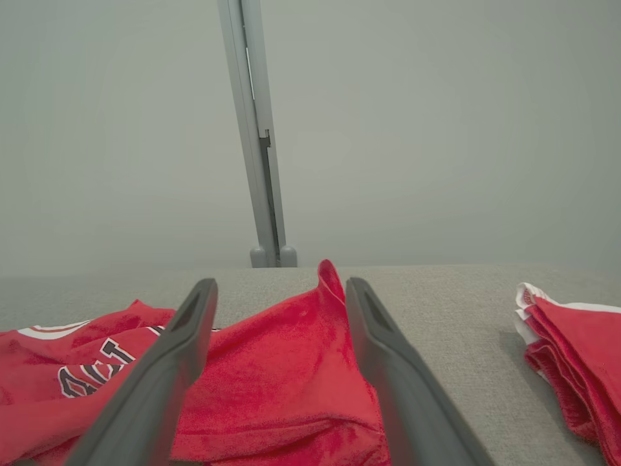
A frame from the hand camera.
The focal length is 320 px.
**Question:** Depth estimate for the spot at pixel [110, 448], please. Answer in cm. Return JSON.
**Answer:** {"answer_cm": 4.8}

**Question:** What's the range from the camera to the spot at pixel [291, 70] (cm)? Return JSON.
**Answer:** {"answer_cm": 60.9}

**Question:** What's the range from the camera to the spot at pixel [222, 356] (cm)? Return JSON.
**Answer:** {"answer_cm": 20.0}

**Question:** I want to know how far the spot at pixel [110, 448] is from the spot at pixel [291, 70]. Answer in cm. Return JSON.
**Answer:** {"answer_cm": 65.4}

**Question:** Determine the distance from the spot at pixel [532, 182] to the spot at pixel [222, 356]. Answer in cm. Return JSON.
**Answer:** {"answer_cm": 70.0}

